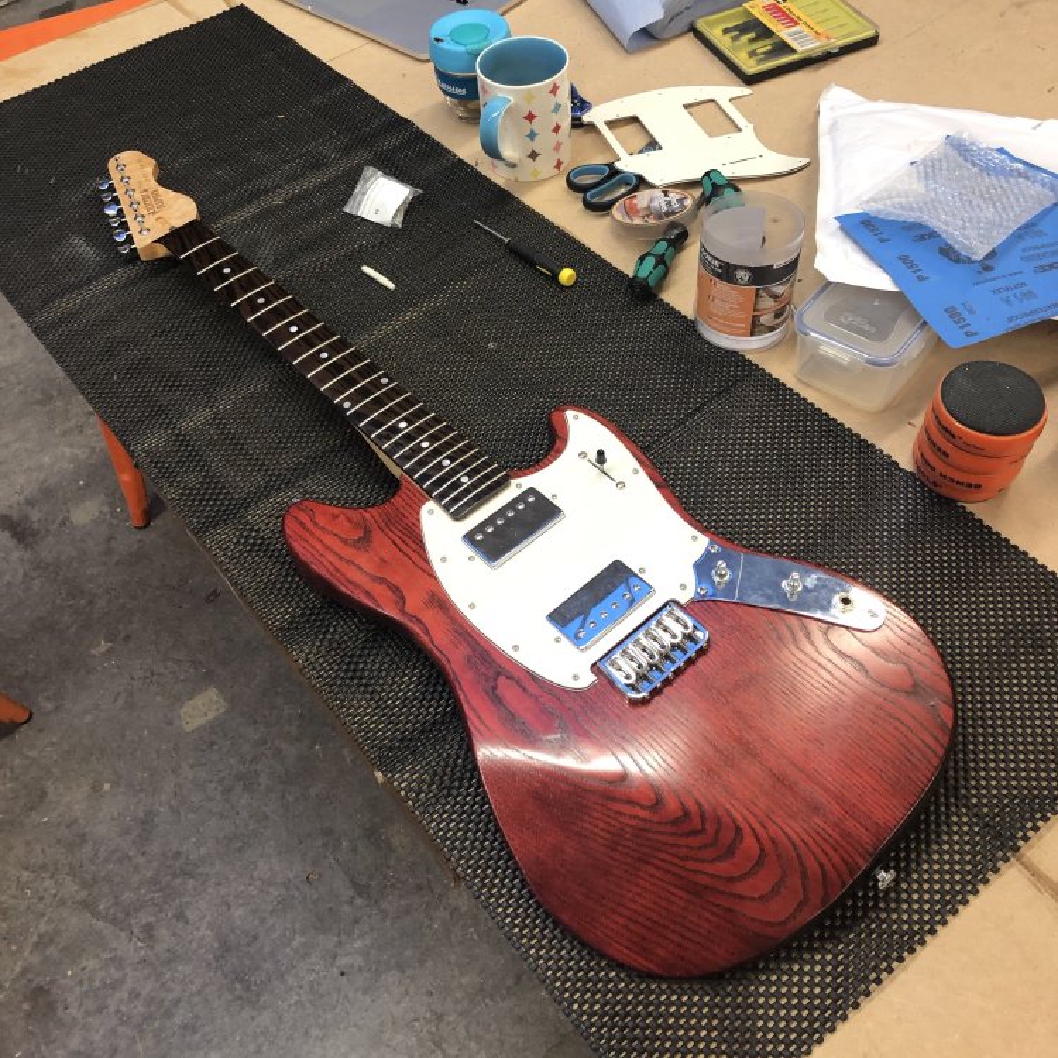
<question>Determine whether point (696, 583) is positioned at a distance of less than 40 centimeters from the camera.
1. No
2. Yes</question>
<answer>1</answer>
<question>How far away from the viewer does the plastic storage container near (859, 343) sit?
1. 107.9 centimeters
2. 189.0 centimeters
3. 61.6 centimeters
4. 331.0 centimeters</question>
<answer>1</answer>
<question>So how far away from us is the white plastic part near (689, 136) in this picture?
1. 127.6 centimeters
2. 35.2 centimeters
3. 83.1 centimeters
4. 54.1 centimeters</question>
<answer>1</answer>
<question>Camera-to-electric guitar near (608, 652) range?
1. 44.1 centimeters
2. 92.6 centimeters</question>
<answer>2</answer>
